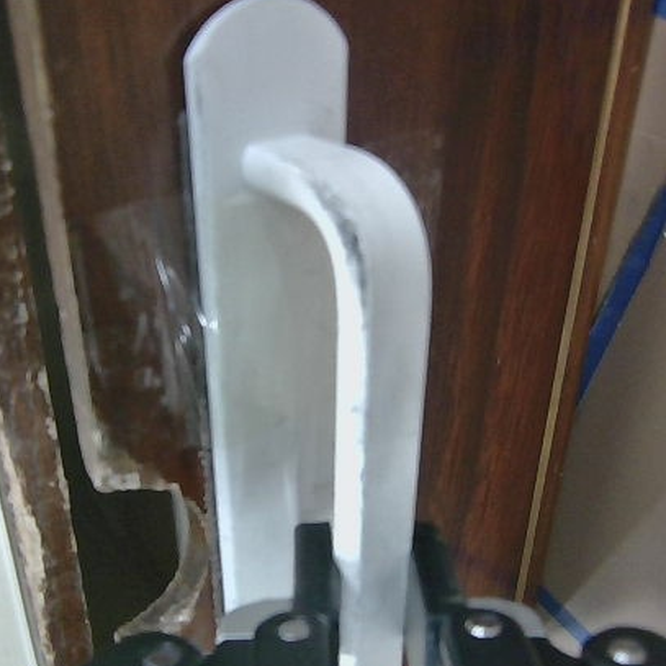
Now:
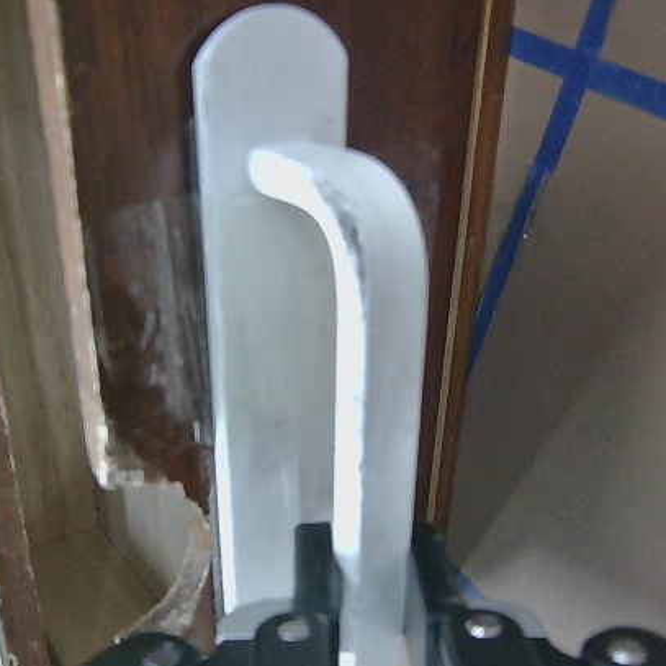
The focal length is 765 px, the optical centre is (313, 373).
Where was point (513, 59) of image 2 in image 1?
[662, 22]
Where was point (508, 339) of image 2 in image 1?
[636, 356]
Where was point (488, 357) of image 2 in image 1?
[608, 375]
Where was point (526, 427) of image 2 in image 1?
[654, 458]
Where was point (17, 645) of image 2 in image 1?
out of view
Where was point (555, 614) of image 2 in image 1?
out of view
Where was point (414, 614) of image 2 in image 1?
moved
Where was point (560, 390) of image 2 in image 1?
out of view
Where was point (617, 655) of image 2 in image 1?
on the gripper
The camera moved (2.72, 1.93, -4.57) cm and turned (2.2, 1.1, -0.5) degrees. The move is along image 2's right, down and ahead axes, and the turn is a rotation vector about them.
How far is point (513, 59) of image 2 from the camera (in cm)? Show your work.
In image 1: (662, 22)
Lens distortion: small
With the camera's turn undone = (662, 22) rotated by (-2.2, -1.1, 0.5) degrees = (642, 63)
Shift in x = 642 - 513 = 129 px
Pixels from centre = 642 - 313 = 329 px
Depth = (focal length * move right - pixels from centre * move ahead) / shift = (765 * 2.72 - 329 * (-4.57)) / 129 = (2080.8 - (-1503.53)) / 129 = 3584.33 / 129 = 27.8 cm
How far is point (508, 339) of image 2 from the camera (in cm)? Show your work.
In image 1: (636, 356)
Lens distortion: small
With the camera's turn undone = (636, 356) rotated by (-2.2, -1.1, 0.5) degrees = (619, 388)
Shift in x = 619 - 508 = 111 px
Pixels from centre = 619 - 313 = 306 px
Depth = (focal length * move right - pixels from centre * move ahead) / shift = (765 * 2.72 - 306 * (-4.57)) / 111 = (2080.8 - (-1398.42)) / 111 = 3479.22 / 111 = 31.3 cm
